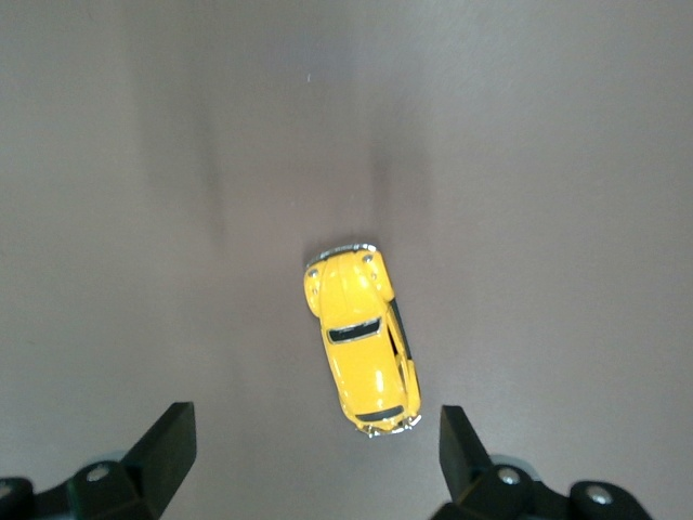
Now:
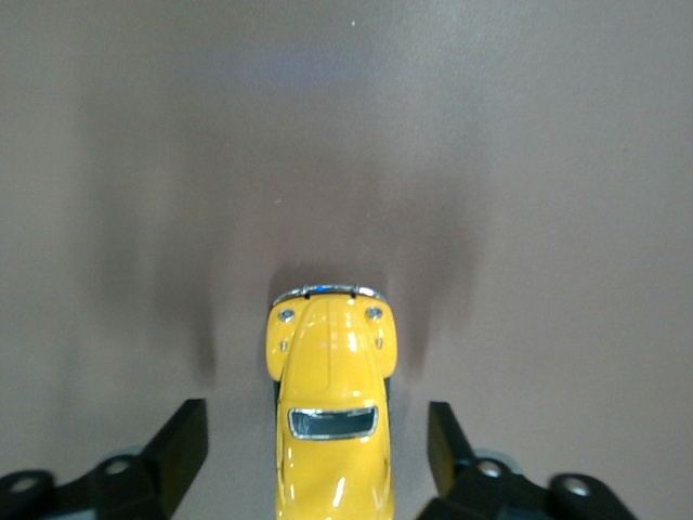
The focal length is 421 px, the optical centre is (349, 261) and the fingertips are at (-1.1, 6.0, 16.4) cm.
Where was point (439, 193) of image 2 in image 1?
[397, 168]
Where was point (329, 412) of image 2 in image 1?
[351, 326]
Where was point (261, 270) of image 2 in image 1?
[294, 249]
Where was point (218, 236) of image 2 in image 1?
[262, 234]
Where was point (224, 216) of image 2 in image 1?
[262, 220]
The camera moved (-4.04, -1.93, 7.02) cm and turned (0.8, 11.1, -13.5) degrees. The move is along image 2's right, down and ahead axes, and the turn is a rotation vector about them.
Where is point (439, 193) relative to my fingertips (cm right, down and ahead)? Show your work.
In image 1: (397, 168)
Lens distortion: small
With the camera's turn undone = (397, 168) rotated by (-0.8, -11.1, 13.5) degrees = (335, 179)
Shift in x = 335 − 439 = -104 px
Pixels from centre = 335 − 349 = -14 px
Depth = (focal length × move right − pixels from centre × move ahead) ÷ shift = (421 × (-4.04) − (-14) × 7.02) ÷ (-104) = (-1700.84 − (-98.28)) ÷ (-104) = -1602.56 ÷ (-104) = 15.4 cm
Right of the camera = (x − centre x) × depth ÷ focal length = (439 − 349) × 15.4 ÷ 421 = 3.3 cm
Down from the camera = (y − centre y) × depth ÷ focal length = (193 − 261) × 15.4 ÷ 421 = -2.5 cm
Offset = (right, down, depth) − fingertips = (3.3, -2.5, 15.4) − (-1.1, 6.0, 16.4) = (4.4, -8.5, -1.0) cm
Between the fingers? no
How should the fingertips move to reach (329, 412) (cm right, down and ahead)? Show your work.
In image 1: (351, 326)
Lens distortion: small
With the camera's turn undone = (351, 326) rotated by (-0.8, -11.1, 13.5) degrees = (253, 322)
Shift in y = 322 − 412 = -90 px
Pixels from centre = 322 − 261 = 61 px
Depth = (focal length × move down − pixels from centre × move ahead) ÷ shift = (421 × (-1.93) − 61 × 7.02) ÷ (-90) = (-812.53 − 428.22) ÷ (-90) = -1240.75 ÷ (-90) = 13.8 cm
Right of the camera = (x − centre x) × depth ÷ focal length = (329 − 349) × 13.8 ÷ 421 = -0.7 cm
Down from the camera = (y − centre y) × depth ÷ focal length = (412 − 261) × 13.8 ÷ 421 = 4.9 cm
Offset = (right, down, depth) − fingertips = (-0.7, 4.9, 13.8) − (-1.1, 6.0, 16.4) = (0.4, -1.1, -2.6) cm
Between the fingers? maybe
